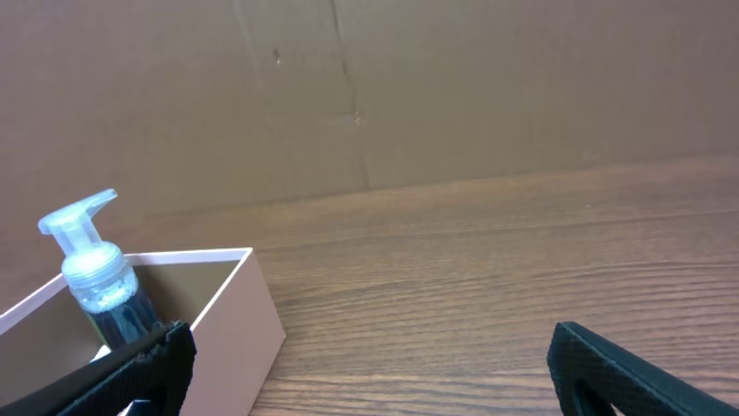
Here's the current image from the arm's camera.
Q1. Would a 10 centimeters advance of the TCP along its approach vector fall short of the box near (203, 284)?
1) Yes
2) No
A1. 1) Yes

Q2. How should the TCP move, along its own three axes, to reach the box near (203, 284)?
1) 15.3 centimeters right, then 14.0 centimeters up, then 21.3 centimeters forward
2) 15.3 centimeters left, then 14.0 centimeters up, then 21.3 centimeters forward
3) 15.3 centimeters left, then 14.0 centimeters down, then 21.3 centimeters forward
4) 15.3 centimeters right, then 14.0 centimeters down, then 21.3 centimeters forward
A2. 3) 15.3 centimeters left, then 14.0 centimeters down, then 21.3 centimeters forward

